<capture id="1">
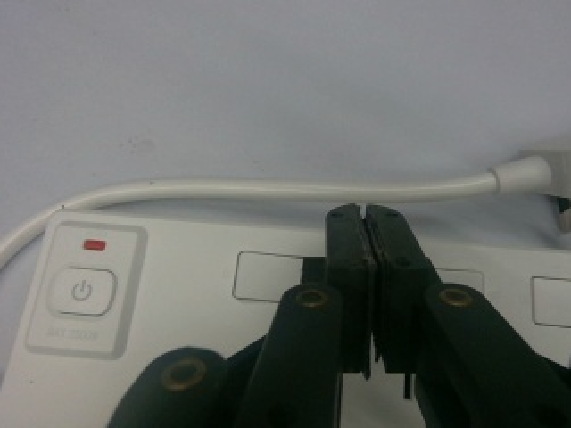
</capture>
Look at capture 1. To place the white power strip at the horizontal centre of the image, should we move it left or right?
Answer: right
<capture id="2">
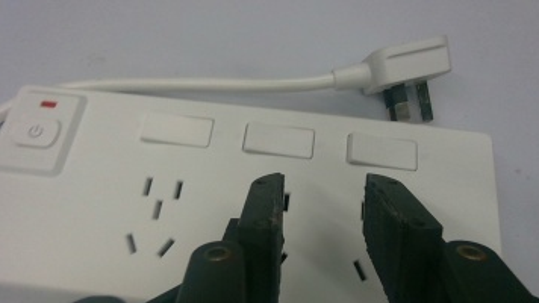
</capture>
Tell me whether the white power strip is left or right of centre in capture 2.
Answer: left
